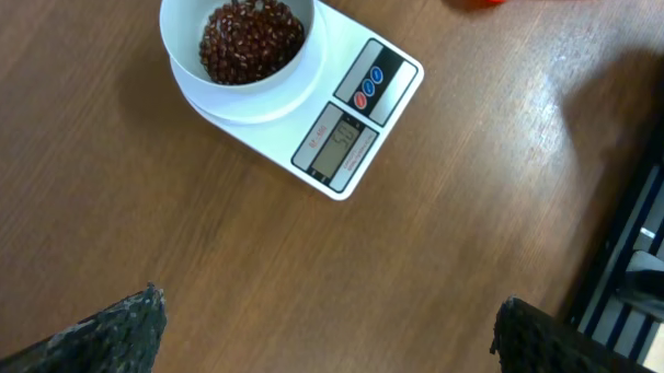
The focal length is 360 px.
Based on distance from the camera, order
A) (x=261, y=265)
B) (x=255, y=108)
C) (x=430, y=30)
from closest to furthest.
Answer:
(x=255, y=108) < (x=261, y=265) < (x=430, y=30)

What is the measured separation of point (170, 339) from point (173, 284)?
5.0 cm

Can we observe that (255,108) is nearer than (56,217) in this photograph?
Yes

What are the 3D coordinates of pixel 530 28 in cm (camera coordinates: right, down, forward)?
(20.0, -15.9, 35.4)

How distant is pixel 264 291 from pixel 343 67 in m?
0.222

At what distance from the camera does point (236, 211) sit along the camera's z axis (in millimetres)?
341

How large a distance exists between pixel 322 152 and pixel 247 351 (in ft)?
0.641

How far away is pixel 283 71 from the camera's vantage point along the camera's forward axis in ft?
0.915

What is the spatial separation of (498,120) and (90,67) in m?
0.415

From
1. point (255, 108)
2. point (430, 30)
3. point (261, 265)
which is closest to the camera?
point (255, 108)

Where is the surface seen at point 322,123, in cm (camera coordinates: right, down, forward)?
(-0.8, -5.8, 32.7)

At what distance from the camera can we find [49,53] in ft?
1.215

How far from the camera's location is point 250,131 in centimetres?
32.4

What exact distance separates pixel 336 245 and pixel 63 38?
356mm

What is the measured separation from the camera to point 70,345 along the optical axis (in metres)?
0.064

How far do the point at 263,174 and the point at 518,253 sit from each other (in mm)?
252

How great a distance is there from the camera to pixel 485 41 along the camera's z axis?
354mm

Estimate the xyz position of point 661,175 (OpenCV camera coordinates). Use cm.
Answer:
(30.2, -1.0, 31.9)

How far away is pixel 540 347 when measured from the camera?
79 millimetres

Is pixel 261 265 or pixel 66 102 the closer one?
pixel 261 265

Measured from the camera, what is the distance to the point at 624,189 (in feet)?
1.085

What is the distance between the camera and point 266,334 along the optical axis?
0.326 meters

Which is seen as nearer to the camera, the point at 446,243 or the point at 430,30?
the point at 446,243
